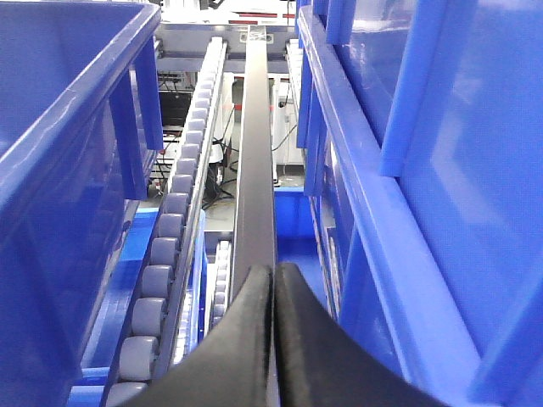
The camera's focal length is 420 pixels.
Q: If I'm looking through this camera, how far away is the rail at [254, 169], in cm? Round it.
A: approx. 50 centimetres
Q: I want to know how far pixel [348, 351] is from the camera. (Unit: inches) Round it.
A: approx. 3 inches
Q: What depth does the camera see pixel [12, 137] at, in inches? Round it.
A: approx. 20 inches
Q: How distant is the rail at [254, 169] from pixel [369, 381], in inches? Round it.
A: approx. 18 inches
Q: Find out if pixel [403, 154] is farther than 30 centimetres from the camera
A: nope
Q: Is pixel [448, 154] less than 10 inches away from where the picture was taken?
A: yep
